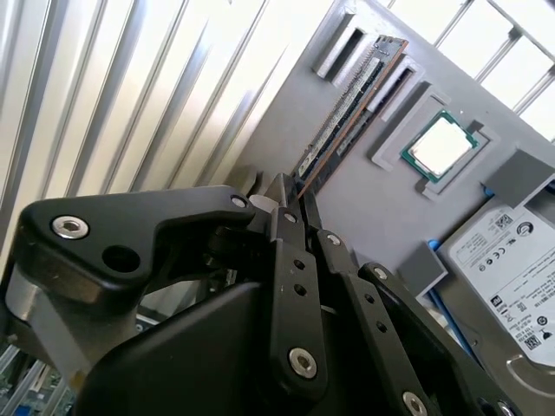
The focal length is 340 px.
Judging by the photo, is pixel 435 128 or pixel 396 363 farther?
pixel 435 128

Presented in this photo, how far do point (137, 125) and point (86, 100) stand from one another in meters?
0.035

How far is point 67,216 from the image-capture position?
6.8 cm

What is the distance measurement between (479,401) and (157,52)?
0.226 meters

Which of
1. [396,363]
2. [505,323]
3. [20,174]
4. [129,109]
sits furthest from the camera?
[20,174]

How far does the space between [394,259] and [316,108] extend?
0.466 ft

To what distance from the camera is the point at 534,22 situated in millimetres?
205

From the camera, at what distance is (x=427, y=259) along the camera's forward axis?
0.262 m

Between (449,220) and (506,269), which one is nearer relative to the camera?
(506,269)

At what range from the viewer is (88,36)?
0.205 meters

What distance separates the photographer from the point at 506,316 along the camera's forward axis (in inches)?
7.98

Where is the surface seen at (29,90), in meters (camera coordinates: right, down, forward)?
(-0.160, -0.076, 0.220)

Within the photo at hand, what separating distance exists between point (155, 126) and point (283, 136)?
0.284 ft

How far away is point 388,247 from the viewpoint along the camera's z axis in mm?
277

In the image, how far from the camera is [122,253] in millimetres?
68

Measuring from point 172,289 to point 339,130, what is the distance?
0.227 metres

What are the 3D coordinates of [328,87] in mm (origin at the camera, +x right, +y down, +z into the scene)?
(33, -76, 216)

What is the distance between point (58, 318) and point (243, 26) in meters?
0.192

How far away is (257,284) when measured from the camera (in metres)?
0.087

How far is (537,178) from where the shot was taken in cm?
21.4

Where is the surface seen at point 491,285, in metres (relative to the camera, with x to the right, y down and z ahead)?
(0.139, 0.051, 0.220)

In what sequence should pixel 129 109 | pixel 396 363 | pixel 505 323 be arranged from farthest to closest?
pixel 129 109 > pixel 505 323 > pixel 396 363

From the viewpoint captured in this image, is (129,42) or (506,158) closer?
(129,42)
